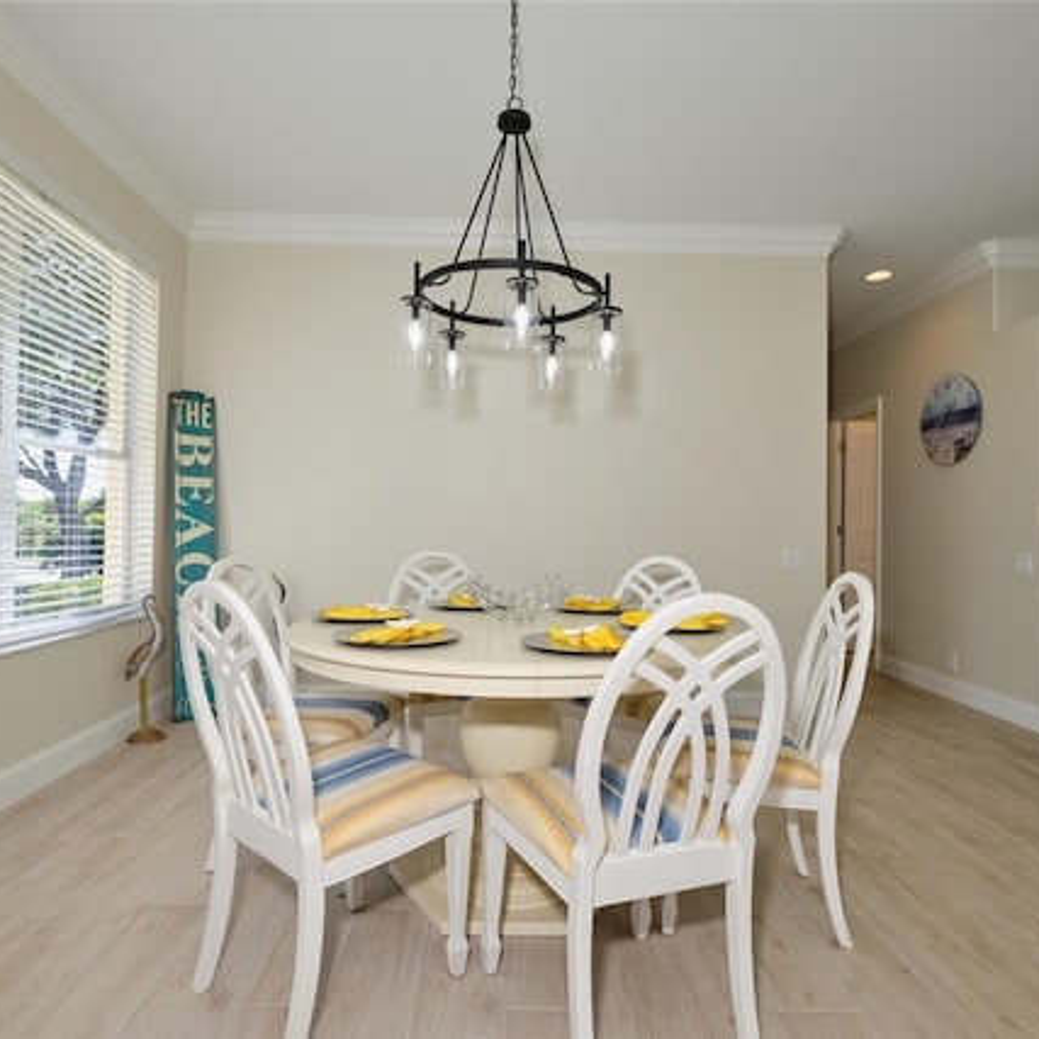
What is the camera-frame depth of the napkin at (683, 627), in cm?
191.0
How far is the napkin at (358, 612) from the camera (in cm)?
209.9
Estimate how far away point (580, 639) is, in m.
1.622
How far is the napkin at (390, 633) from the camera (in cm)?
169.2
